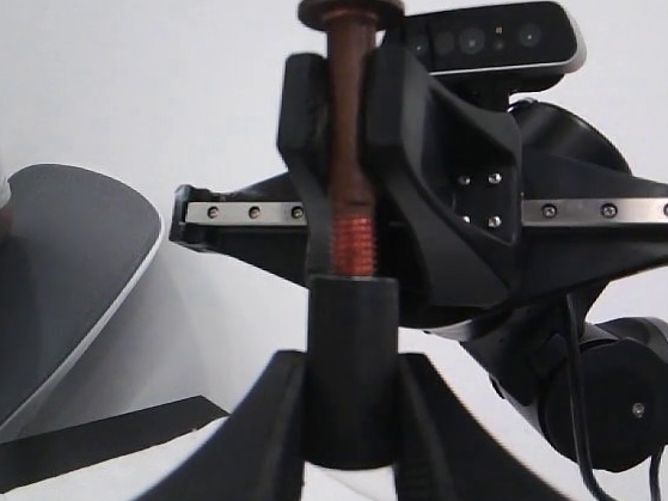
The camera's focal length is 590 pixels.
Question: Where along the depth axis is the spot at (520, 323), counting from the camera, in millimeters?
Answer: Looks like 272 mm.

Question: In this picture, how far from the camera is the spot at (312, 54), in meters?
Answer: Somewhere near 0.111 m.

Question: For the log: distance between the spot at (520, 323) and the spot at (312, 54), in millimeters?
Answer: Close to 197 mm.

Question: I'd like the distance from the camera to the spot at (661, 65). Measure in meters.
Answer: Around 0.593 m.

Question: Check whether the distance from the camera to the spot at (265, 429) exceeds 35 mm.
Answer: Yes

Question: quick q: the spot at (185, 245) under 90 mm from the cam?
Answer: No

